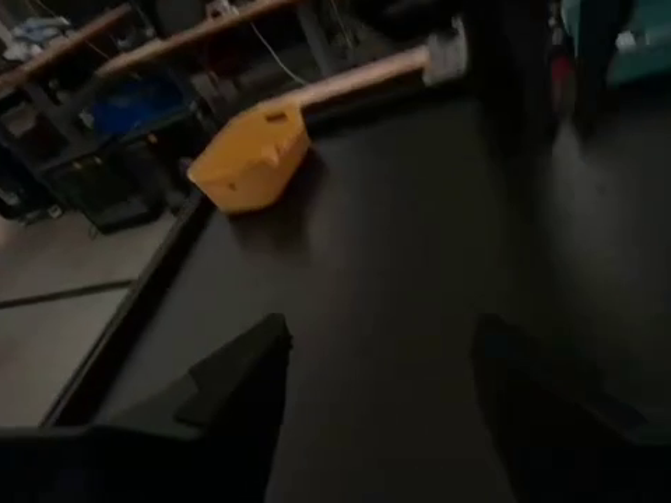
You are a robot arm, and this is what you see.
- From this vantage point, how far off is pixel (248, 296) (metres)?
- 0.40 meters
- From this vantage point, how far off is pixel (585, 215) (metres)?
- 0.31 meters
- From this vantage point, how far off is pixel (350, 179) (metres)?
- 0.48 meters
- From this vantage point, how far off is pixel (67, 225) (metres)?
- 3.41 meters
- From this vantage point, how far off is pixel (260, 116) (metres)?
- 0.59 meters
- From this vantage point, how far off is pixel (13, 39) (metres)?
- 3.40 meters
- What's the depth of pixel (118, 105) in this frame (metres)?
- 3.17 meters
